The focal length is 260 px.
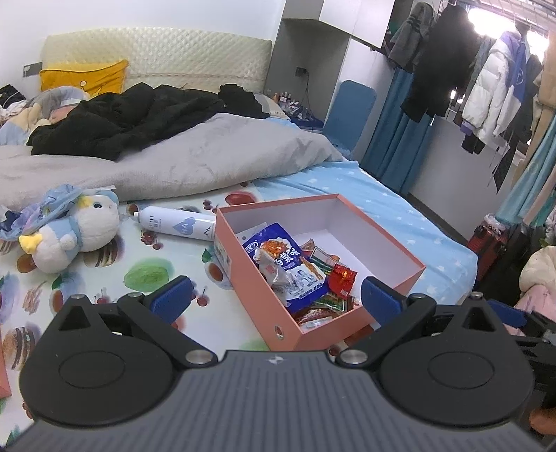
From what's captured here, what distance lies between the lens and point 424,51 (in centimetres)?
113.0

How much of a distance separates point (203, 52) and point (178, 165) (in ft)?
4.737

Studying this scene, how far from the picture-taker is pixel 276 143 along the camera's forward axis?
893 mm

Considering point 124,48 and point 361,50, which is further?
point 361,50

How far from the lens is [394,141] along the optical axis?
234.0cm

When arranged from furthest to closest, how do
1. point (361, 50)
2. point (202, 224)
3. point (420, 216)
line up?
point (361, 50)
point (420, 216)
point (202, 224)

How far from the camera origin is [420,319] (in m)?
0.075

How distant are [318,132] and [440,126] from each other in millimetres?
1199

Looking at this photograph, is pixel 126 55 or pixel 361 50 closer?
pixel 126 55

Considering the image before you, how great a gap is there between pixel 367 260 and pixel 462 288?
0.412 m

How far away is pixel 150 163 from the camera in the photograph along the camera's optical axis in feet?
2.183

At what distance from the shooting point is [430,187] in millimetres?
2247

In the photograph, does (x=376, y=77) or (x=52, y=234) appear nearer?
(x=52, y=234)

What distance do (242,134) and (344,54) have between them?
144.6 cm

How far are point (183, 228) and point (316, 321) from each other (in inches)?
13.48

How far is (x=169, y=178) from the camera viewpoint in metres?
0.656

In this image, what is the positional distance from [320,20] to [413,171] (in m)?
1.630

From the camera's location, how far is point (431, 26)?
1.032 m

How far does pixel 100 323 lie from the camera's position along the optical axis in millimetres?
67

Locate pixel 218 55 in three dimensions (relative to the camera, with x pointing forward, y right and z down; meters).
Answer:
(1.659, -0.452, -1.296)

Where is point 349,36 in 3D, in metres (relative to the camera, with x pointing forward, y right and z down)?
(1.616, 0.566, -1.487)

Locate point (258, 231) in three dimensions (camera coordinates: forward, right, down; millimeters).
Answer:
(551, -40, 11)

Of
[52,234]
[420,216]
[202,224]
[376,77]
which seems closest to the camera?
[52,234]
